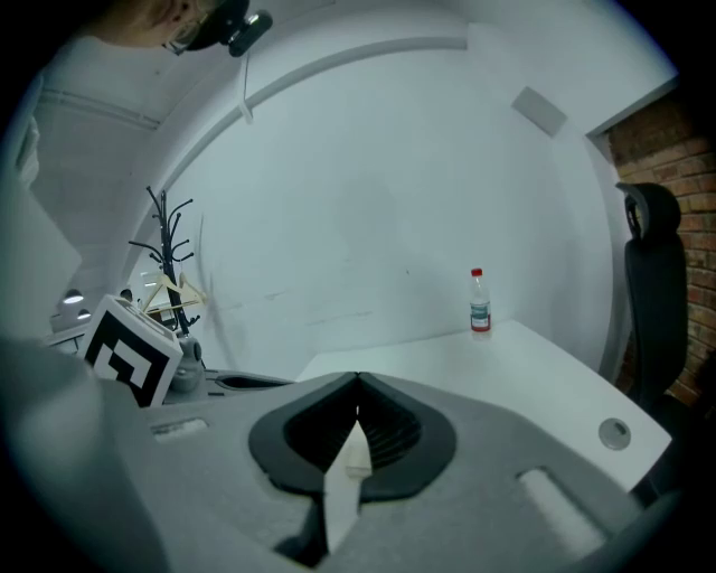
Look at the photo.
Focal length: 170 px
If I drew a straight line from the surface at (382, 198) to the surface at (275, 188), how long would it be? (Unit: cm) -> About 47.3 cm.
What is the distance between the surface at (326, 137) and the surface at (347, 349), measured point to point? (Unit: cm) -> About 90.0 cm.
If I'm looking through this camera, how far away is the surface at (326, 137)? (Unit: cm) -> About 56.7 cm.
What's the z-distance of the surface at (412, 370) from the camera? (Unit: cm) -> About 44.4 cm.
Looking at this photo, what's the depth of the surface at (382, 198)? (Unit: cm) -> About 56.6 cm.
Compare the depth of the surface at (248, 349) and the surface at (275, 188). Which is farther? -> The surface at (248, 349).
